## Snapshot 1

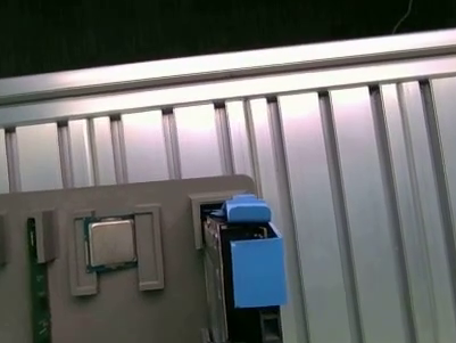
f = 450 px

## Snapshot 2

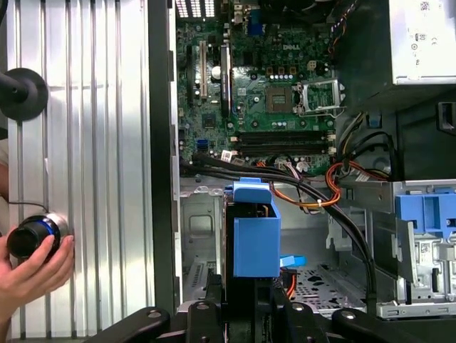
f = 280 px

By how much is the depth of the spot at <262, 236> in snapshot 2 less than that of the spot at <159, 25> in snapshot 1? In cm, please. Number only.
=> 103.6
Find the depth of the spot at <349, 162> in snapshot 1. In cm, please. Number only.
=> 34.5
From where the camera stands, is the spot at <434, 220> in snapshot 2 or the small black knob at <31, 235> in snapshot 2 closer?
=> spot at <434, 220> in snapshot 2
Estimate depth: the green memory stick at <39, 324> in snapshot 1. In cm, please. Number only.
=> 29.3
